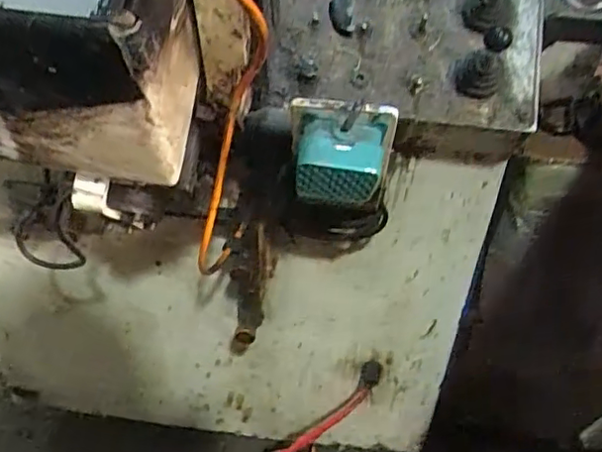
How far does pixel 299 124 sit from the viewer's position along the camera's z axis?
0.470 meters

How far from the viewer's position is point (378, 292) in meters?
0.746

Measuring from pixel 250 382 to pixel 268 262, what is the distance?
0.248 metres

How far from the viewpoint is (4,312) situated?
0.876 metres

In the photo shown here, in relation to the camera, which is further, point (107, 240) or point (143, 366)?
point (143, 366)

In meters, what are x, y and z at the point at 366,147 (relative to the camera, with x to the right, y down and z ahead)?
(0.049, -0.058, 0.446)

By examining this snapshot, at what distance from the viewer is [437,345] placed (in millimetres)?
799

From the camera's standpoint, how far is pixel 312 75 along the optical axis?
1.785ft

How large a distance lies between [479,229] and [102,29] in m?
0.482

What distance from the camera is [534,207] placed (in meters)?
0.748

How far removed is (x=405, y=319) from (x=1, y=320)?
58.5cm

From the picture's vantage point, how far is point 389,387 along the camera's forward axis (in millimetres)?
841

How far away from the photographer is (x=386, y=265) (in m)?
0.717

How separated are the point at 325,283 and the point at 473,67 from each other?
322mm

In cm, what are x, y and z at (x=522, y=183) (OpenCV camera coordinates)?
(26.9, -5.1, 73.5)

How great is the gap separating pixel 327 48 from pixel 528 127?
195 mm

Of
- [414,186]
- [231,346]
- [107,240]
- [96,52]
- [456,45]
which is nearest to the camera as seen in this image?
[96,52]

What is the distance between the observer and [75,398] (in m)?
0.978

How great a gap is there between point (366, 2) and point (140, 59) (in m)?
0.298

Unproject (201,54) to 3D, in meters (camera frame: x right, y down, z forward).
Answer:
(-0.072, -0.125, 0.439)

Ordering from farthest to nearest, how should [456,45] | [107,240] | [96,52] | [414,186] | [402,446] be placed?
[402,446]
[107,240]
[414,186]
[456,45]
[96,52]

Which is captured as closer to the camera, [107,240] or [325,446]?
[107,240]

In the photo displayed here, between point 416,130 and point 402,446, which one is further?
point 402,446
